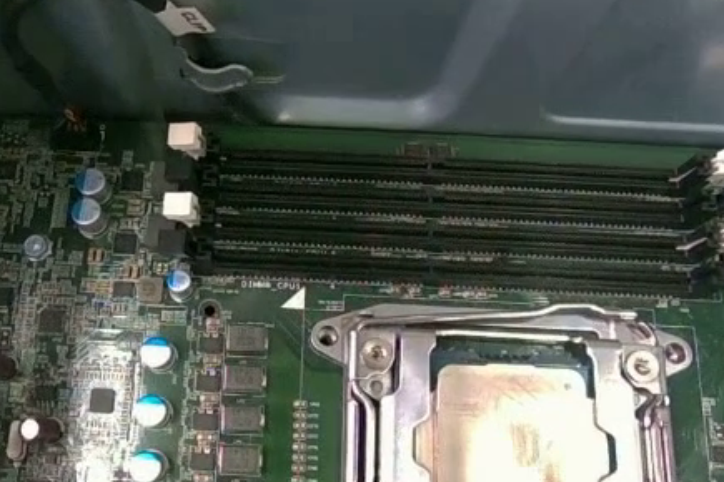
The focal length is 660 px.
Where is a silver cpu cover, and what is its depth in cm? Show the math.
Position in the image: (508, 434)
Edge pixels: (345, 457), (673, 460)
Apparent size = sqrt((673 - 345)^2 + (460 - 457)^2) = 328 px
True size ≈ 8.3 cm
Distance = focal length * true size / apparent size = 660 * 8.3 / 328 = 16.7 cm
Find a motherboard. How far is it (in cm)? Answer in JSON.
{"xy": [157, 346], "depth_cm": 16.9}
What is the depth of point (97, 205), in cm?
18.0
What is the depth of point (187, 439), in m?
0.171
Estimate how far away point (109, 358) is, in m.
0.177
